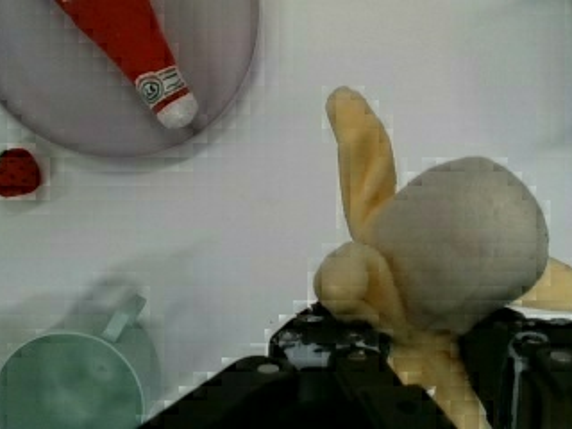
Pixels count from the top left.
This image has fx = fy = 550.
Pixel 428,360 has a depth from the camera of 15 cm.
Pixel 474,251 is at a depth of 13 cm.
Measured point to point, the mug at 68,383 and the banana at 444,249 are 42 cm apart.
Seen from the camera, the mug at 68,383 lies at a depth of 47 cm.
